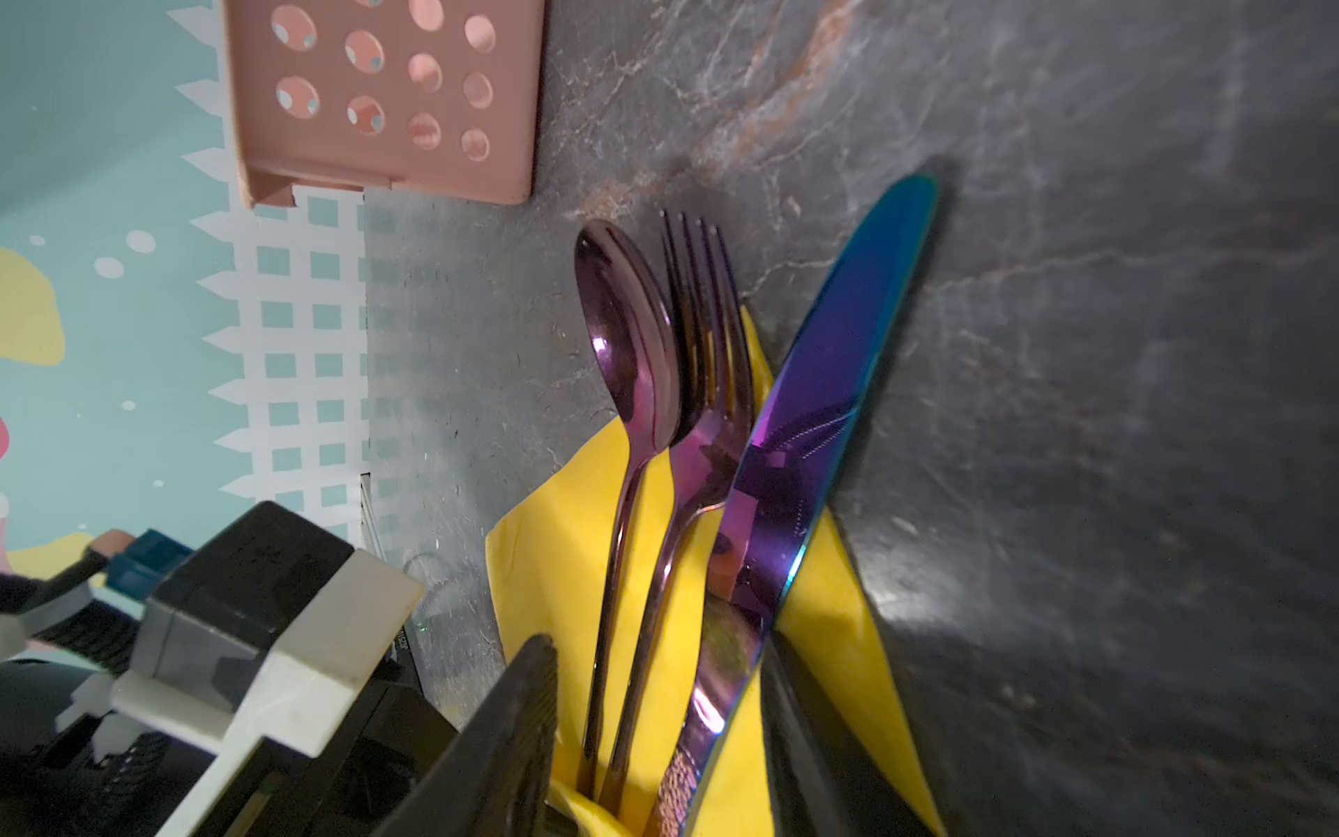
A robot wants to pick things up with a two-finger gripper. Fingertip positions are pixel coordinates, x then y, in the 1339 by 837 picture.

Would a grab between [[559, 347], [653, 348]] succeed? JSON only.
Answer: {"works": false, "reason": "finger_hits_object"}

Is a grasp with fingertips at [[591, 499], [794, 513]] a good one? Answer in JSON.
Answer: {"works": false, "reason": "misses"}

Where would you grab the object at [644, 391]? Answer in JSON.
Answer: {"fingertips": [[577, 326], [780, 269]]}

